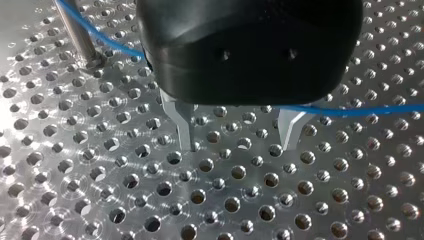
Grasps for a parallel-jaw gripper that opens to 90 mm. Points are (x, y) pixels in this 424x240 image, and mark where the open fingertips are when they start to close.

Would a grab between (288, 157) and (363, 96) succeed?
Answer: Yes

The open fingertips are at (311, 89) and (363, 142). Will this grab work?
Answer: Yes

